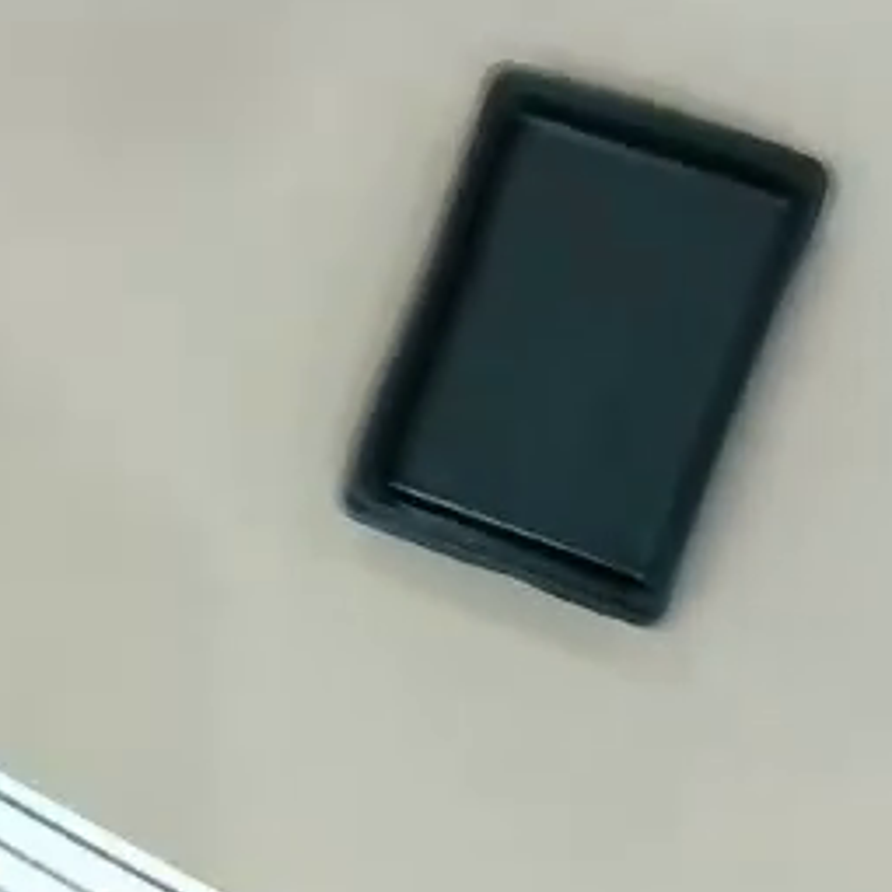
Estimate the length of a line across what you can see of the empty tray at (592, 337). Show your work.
Real span ≈ 19.0 cm
Edge pixels: (497, 568), (669, 109)
Span in pixels = √((669 − 497)² + (568 − 109)²) = 490 px
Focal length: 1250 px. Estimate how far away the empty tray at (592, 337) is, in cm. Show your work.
Distance = focal length × real span ÷ span in pixels = 1250 × 19.0 ÷ 490 = 48.5 cm
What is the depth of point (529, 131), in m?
0.48
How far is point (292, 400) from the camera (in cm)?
51.7
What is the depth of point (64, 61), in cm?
51.3
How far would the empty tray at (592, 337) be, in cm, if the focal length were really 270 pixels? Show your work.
Distance = focal length × real span ÷ span in pixels = 270 × 19.0 ÷ 490 = 10.5 cm
